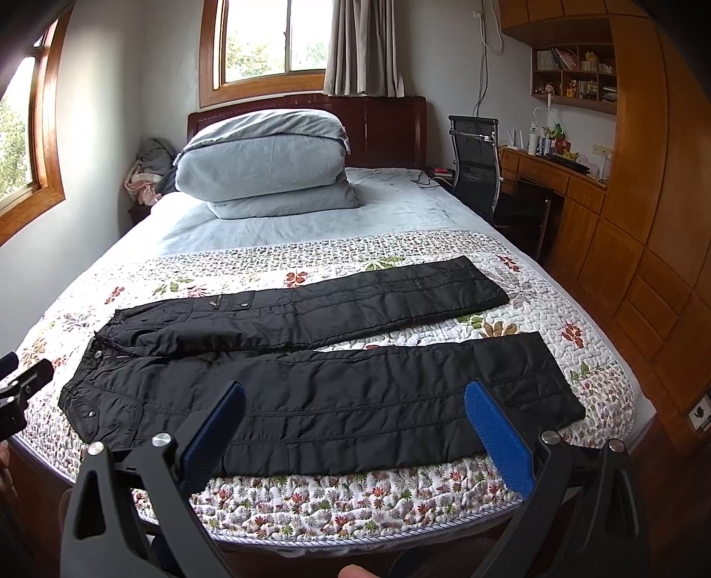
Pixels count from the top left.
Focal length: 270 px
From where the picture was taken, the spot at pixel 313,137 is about 93.5 cm away.
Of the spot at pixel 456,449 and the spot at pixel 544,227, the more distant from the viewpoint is the spot at pixel 544,227.
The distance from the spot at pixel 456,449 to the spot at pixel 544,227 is 155.4 cm.
